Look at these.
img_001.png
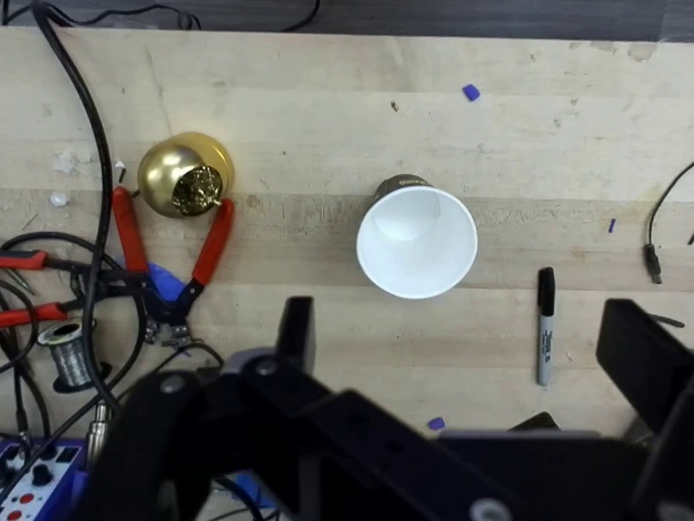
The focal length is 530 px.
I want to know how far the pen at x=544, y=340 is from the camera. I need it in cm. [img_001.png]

53.0

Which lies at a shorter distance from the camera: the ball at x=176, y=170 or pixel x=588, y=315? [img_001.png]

ball at x=176, y=170

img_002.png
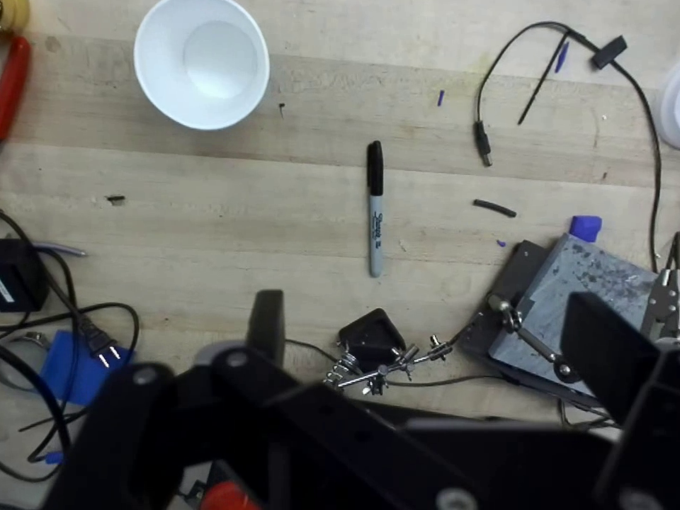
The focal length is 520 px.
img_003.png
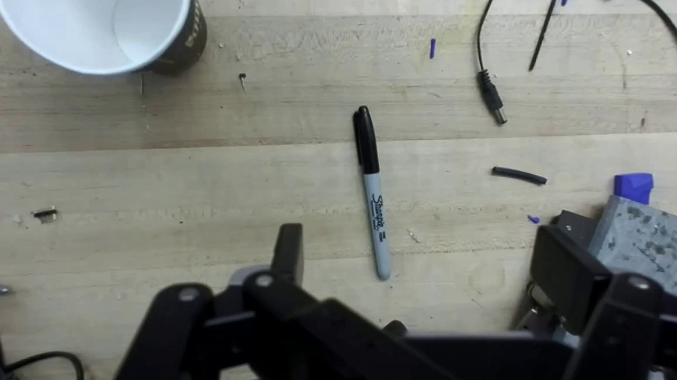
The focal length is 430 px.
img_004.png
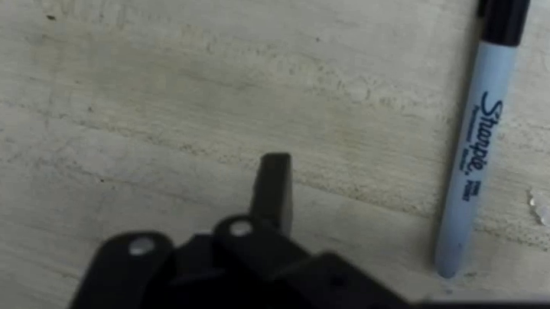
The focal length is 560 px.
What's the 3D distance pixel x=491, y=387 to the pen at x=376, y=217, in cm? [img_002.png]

25.3

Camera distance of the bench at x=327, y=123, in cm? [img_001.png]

46.5

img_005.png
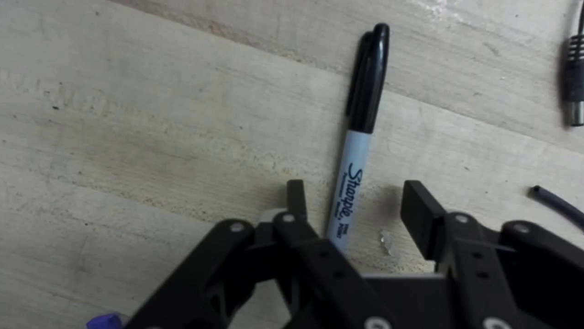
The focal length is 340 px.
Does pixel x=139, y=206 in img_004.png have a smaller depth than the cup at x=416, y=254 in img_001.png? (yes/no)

Yes

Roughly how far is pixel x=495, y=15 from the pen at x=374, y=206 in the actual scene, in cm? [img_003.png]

17.1

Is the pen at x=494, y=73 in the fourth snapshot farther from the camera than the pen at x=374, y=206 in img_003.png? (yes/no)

No

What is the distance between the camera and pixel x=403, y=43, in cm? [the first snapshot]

44.1

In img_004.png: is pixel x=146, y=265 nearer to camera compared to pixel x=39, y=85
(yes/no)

Yes

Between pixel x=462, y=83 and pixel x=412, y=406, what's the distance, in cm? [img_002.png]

35.3

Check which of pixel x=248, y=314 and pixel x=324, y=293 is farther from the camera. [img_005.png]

pixel x=248, y=314

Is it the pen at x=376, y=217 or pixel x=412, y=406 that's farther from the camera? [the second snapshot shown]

pixel x=412, y=406

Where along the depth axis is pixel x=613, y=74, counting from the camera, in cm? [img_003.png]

34.1

